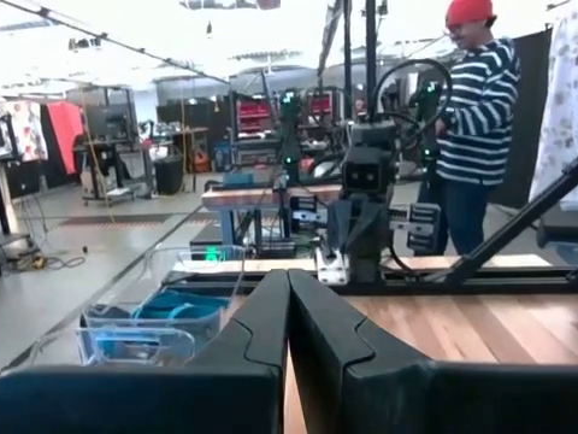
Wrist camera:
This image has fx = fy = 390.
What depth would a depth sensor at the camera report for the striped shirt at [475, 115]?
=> Approx. 1.71 meters.
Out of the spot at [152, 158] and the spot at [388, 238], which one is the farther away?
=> The spot at [152, 158].
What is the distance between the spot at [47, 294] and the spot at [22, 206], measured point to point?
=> Approx. 3.06 meters.
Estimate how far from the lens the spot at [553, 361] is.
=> Approx. 0.50 meters.
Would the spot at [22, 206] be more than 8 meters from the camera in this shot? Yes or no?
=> No.
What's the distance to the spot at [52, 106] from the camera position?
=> Approx. 4.93 meters.
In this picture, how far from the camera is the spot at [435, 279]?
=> Approx. 0.69 meters.
